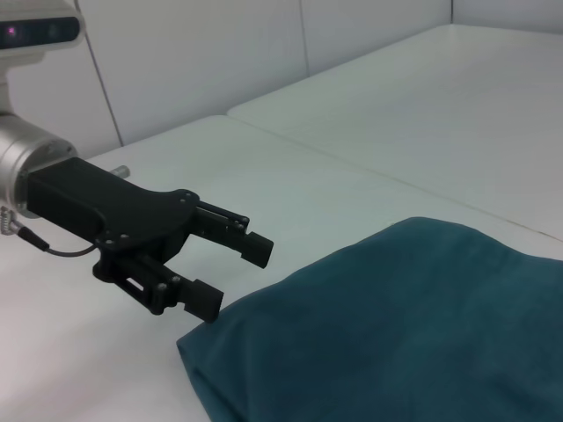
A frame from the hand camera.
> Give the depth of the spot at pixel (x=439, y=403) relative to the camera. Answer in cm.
Around 35.7 centimeters
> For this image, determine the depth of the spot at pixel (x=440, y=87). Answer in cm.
Around 87.4 centimeters
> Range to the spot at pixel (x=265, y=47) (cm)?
Around 98.7 centimeters
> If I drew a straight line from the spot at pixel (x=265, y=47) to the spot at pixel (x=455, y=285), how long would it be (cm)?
Around 67.2 centimeters
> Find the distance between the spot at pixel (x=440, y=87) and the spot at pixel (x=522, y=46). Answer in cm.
Around 24.2 centimeters
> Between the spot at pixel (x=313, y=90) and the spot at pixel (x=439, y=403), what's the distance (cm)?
Around 71.1 centimeters
